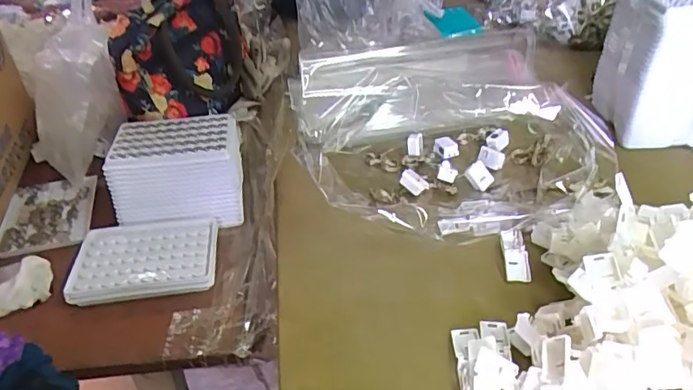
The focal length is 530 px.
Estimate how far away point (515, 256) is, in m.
0.449
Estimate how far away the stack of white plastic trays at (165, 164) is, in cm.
57.5
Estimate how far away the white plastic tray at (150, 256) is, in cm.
51.7
